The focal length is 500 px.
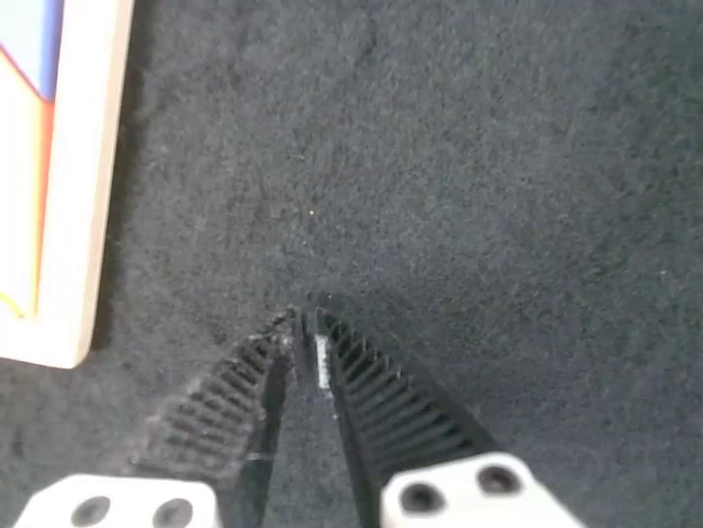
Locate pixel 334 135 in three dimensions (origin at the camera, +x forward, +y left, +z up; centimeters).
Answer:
(11.4, 0.2, 2.7)

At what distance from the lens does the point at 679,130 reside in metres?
0.115

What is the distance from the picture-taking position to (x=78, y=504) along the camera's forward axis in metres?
0.071

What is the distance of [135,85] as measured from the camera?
110 mm

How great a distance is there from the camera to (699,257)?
122mm

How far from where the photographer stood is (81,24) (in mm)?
103

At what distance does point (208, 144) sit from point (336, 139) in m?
0.029

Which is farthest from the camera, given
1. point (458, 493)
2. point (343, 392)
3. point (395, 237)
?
point (395, 237)

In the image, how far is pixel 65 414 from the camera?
12.8 centimetres

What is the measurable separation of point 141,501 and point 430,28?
104mm

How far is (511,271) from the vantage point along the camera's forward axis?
0.122 metres

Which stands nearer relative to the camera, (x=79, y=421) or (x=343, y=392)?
(x=343, y=392)

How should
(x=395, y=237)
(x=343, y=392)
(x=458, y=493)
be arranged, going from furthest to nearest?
1. (x=395, y=237)
2. (x=343, y=392)
3. (x=458, y=493)

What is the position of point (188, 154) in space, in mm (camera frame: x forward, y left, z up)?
(114, 36, 23)

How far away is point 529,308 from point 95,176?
0.345ft

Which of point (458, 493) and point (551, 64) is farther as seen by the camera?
point (551, 64)

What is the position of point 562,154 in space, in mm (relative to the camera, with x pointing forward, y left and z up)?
(116, -50, 23)

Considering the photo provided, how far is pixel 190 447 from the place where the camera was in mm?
85

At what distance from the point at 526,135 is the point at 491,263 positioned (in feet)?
0.101

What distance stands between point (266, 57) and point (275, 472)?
0.342 ft

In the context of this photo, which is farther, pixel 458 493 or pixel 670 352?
pixel 670 352

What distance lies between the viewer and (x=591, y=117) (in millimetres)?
114

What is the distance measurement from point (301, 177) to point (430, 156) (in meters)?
0.030
